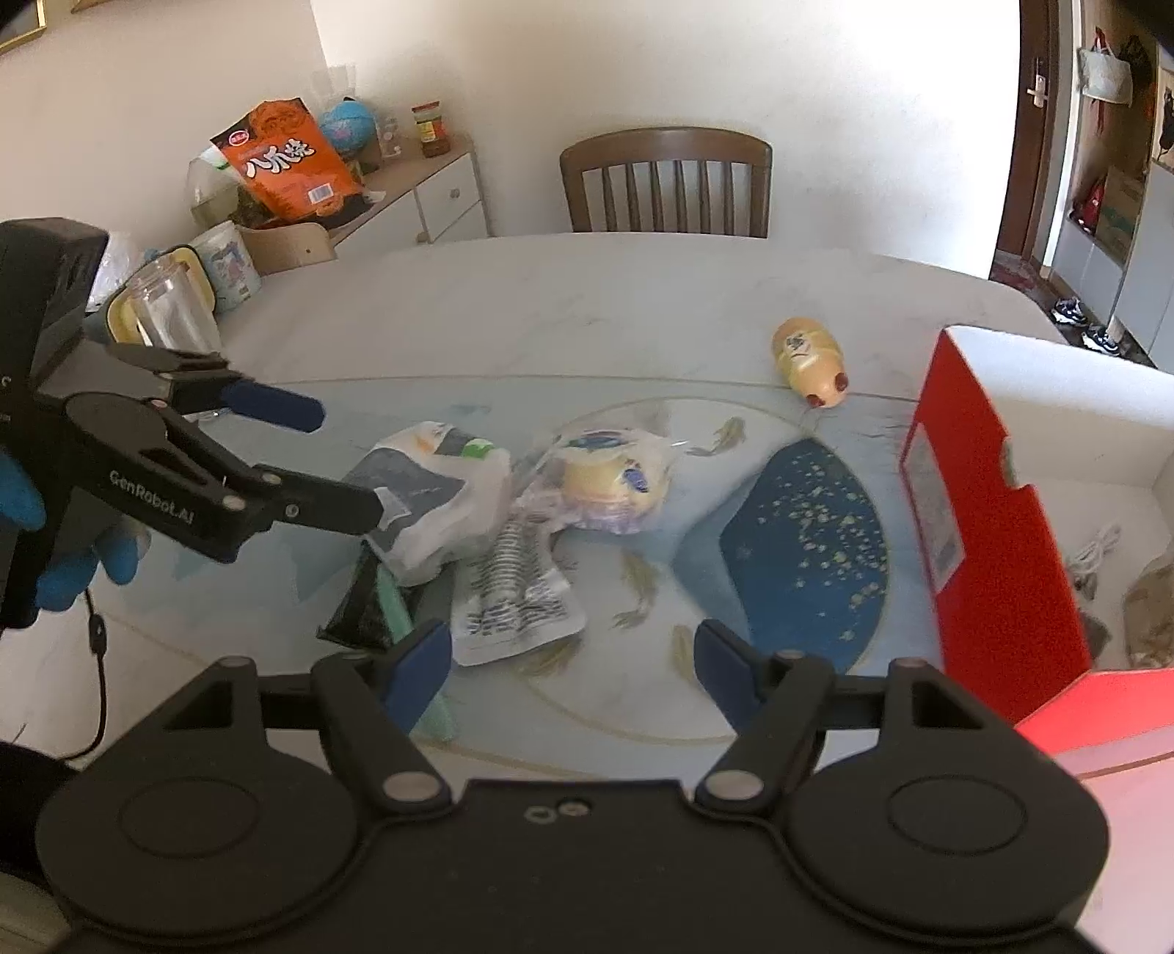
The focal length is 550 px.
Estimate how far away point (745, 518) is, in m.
0.315
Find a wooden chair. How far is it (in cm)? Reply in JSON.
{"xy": [667, 146], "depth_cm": 96.2}
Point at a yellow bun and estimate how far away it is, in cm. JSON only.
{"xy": [609, 475], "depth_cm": 29.6}
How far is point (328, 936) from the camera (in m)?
0.031
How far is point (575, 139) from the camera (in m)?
1.058
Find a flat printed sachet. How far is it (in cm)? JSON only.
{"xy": [515, 596], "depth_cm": 28.4}
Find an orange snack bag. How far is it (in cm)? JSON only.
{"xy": [287, 161], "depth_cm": 63.8}
